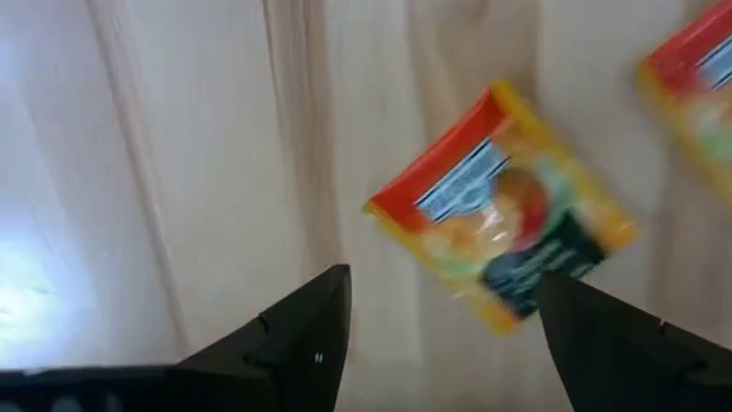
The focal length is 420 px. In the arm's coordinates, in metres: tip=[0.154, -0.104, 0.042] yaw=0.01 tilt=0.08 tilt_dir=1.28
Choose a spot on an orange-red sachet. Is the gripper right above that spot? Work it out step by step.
Orange-red sachet: pixel (502, 202)
Going straight down, the gripper lands at: (438, 236)
Error right in the image ~ 0.021 m
Error up in the image ~ 0.013 m
Image right, in the arm's axes = (cos(yaw), sin(yaw)) = (cos(0.01), sin(0.01)) = (1.000, 0.010)
Image up, in the arm's axes = (-sin(yaw), cos(yaw)) = (-0.010, 1.000)
Move = error right * image right + error up * image up = 0.021 * (1.000, 0.010) + 0.013 * (-0.010, 1.000) = (0.021, 0.013) m
Goal = tip + move = (0.154, -0.104) + (0.021, 0.013) = (0.175, -0.091) m
Distance to move = sqrt(0.021**2 + 0.013**2) = 0.025 m
Lined up (within 0.02 m)? 0.025 >= 0.02, so no
